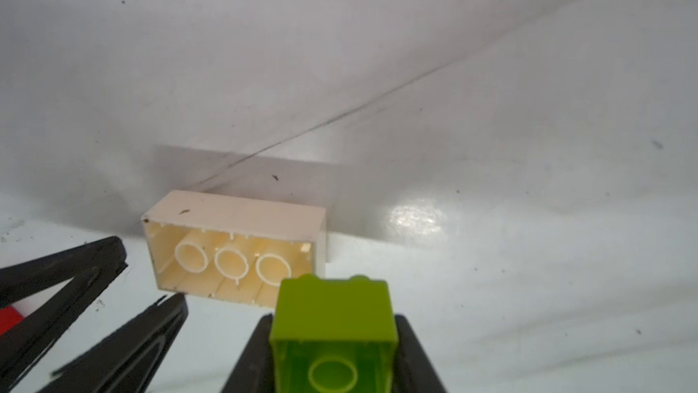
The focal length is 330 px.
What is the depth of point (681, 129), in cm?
9.6
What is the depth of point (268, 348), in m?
0.079
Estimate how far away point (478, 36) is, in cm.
9.6
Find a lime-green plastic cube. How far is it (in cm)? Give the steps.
Pixel: (333, 332)
Opposite edges: (272, 348), (395, 351)
Size in pixels = sqrt((395 - 272)**2 + (351 - 348)**2) = 123 px
Physical size ~ 3.0 cm
Distance from the camera = focal length * physical size / size in pixels = 330 * 3.0 / 123 = 8.0 cm
